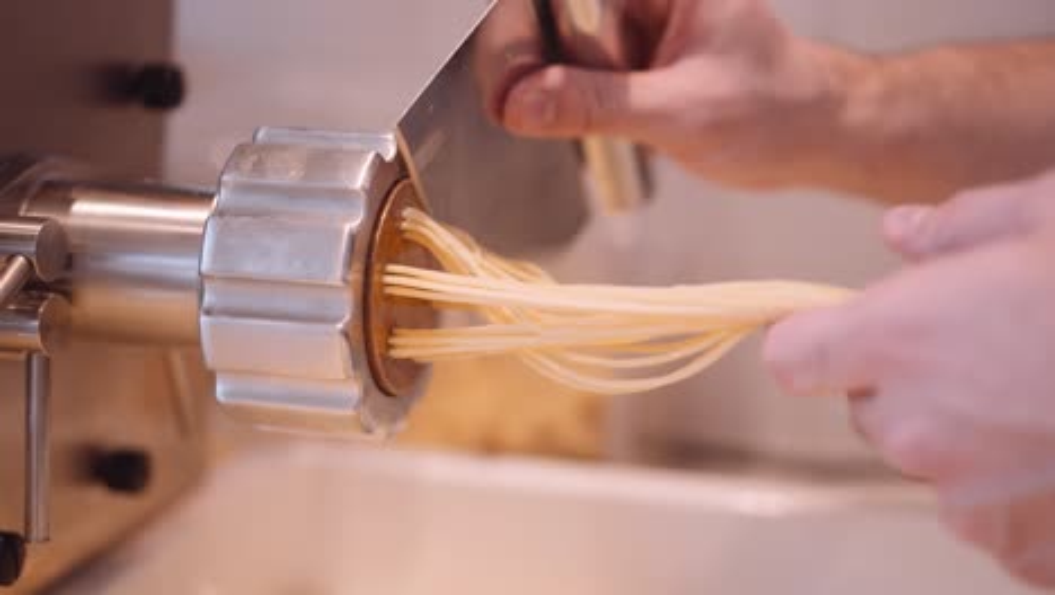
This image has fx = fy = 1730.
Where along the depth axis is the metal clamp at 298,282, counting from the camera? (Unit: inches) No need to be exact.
23
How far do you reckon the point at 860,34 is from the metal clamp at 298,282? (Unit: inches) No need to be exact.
13
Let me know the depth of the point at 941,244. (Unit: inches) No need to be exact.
21
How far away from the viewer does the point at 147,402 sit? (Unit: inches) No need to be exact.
30
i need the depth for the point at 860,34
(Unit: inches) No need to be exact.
31
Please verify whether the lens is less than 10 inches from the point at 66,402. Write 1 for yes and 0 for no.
0
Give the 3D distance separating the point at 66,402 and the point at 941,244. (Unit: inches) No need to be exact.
14
